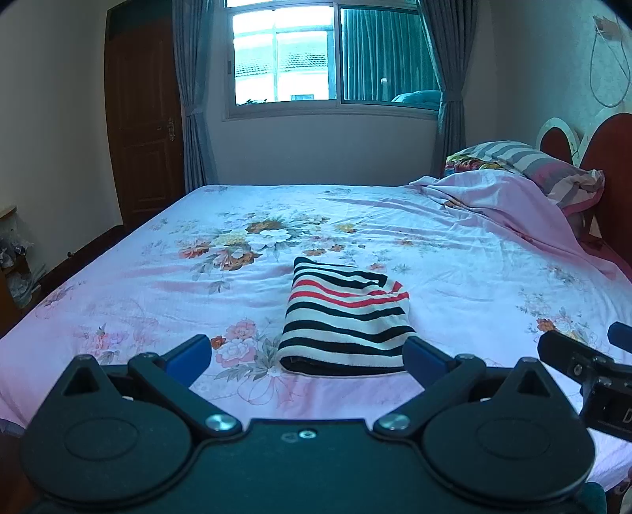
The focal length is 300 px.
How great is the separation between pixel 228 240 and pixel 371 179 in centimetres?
150.8

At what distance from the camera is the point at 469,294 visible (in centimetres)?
58.1

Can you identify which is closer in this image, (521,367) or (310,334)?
(521,367)

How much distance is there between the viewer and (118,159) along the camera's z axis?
7.064 feet

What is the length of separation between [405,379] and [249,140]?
2.067 m

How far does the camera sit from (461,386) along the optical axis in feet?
0.244

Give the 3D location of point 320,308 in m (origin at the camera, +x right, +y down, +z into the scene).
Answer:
(0.022, 0.066, 0.479)

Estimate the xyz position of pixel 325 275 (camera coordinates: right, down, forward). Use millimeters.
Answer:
(35, 16, 580)

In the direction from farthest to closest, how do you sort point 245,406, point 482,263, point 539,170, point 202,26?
1. point 202,26
2. point 539,170
3. point 482,263
4. point 245,406

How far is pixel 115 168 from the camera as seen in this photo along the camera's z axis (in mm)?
2200

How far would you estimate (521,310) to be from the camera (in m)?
0.515

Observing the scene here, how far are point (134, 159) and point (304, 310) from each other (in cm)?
248.2

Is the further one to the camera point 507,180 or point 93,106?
point 93,106

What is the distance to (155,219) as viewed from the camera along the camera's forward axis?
1092 mm

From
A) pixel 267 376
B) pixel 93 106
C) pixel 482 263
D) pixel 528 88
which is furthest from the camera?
pixel 93 106

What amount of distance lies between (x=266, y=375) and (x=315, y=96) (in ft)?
7.032

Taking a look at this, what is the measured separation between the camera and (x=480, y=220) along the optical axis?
907 mm

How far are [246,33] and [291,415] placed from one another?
2510 mm

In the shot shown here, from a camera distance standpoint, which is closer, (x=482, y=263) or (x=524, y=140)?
(x=482, y=263)

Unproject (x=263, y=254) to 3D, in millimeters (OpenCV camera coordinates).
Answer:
(-118, -34, 776)

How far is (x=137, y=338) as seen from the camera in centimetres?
49.1

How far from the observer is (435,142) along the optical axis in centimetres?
187.6

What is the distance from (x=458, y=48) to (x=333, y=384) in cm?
227.4
